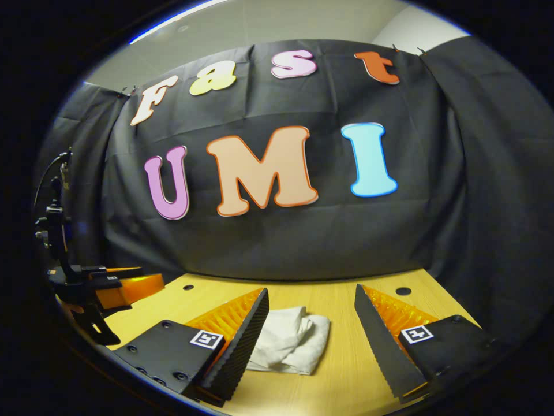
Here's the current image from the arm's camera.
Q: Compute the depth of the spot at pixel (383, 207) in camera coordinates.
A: 54.1 centimeters.
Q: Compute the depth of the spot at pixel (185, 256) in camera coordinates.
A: 78.1 centimeters.
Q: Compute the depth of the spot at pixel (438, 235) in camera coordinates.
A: 49.9 centimeters.
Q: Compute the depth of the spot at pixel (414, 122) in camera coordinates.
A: 42.6 centimeters.
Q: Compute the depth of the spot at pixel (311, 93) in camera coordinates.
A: 51.6 centimeters.
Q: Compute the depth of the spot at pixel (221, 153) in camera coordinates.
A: 60.5 centimeters.
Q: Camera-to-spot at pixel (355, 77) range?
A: 46.1 centimeters.
